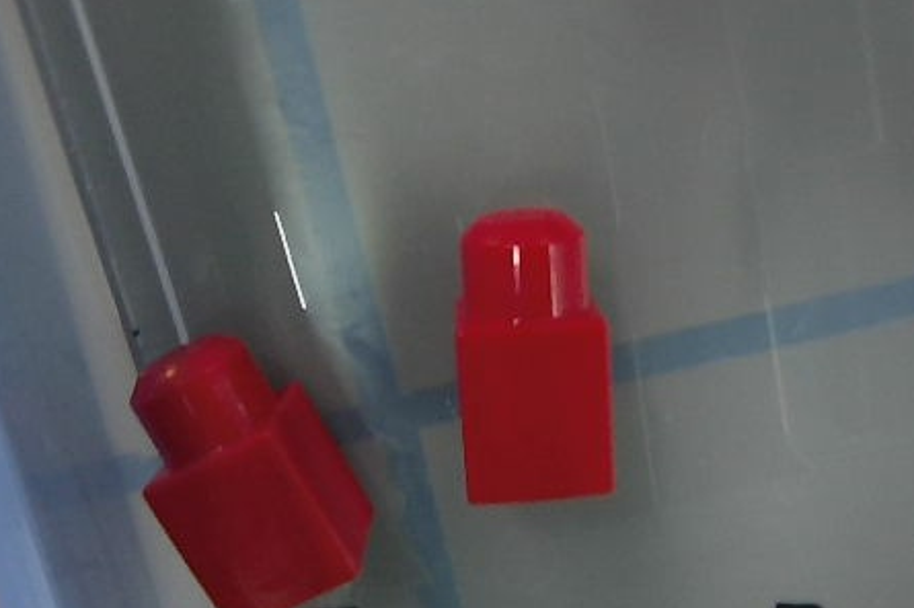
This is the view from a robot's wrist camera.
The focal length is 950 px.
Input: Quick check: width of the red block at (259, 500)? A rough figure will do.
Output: 4 cm
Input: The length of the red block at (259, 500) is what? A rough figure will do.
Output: 6 cm
